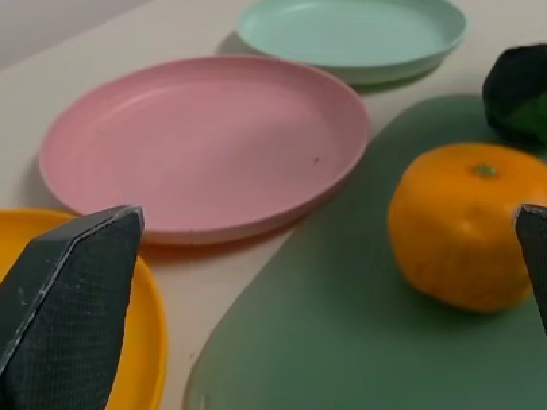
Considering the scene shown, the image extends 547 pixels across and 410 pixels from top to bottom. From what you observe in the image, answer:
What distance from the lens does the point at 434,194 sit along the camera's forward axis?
19.8cm

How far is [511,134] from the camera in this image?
0.984 feet

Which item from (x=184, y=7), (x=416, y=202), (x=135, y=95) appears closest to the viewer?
(x=416, y=202)

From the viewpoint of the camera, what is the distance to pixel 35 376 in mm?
63

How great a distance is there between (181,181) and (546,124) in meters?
0.205

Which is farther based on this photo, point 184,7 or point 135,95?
point 184,7

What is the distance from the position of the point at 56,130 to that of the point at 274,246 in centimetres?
16.7

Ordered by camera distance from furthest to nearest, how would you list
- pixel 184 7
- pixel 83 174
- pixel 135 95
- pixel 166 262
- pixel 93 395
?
1. pixel 184 7
2. pixel 135 95
3. pixel 83 174
4. pixel 166 262
5. pixel 93 395

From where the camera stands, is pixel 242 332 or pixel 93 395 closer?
pixel 93 395

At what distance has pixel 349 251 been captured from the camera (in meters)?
0.251

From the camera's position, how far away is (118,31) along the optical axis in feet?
1.657

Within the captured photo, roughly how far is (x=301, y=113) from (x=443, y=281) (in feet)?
0.585

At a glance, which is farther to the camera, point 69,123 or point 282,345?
point 69,123

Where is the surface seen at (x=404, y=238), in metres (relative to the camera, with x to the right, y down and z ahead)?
(0.051, 0.013, 0.206)

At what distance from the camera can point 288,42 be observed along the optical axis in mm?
452

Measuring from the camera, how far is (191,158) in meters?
0.320

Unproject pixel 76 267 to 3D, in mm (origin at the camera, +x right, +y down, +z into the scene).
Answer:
(-27, 9, 74)

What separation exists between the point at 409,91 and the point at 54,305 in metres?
0.347

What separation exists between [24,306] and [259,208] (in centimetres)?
21.4

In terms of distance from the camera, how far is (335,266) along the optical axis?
0.804 feet

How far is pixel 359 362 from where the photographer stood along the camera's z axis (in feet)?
0.672

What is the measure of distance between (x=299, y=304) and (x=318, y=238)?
4.2 centimetres

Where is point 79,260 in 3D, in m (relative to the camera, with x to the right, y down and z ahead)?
(-0.027, 0.008, 0.075)
